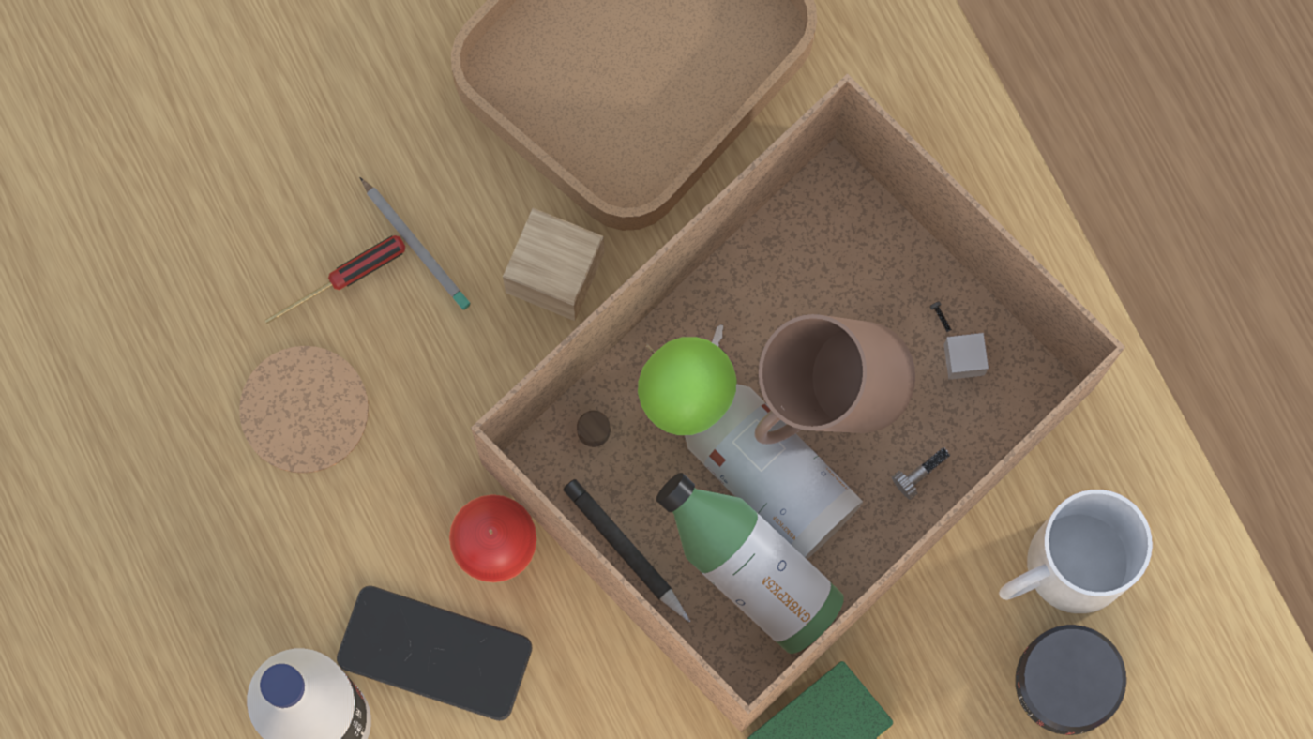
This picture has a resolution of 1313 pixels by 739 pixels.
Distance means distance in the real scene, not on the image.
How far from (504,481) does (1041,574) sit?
1.407 feet

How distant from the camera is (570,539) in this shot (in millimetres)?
2430

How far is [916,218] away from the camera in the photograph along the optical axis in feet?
8.503

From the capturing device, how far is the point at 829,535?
2508mm

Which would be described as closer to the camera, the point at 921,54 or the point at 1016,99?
the point at 921,54

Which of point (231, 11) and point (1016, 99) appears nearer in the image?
point (231, 11)

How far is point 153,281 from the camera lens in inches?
101.73

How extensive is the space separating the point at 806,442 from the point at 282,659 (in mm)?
486

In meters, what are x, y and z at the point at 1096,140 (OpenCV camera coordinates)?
(0.459, -0.239, 3.300)

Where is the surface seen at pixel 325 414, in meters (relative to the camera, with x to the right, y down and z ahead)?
(-0.267, 0.036, 2.559)

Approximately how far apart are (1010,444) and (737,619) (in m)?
0.263

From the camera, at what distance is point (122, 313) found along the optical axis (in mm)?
2579

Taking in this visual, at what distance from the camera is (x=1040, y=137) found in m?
3.301

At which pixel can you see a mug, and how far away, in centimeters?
(1086,552), 254.0 centimeters

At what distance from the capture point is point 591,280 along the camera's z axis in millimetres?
2576

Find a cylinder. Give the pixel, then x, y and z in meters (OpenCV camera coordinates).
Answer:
(593, 429), at (-0.051, 0.048, 2.538)

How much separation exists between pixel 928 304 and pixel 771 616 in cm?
30.4

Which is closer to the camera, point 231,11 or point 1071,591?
point 1071,591

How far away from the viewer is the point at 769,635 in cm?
248.1
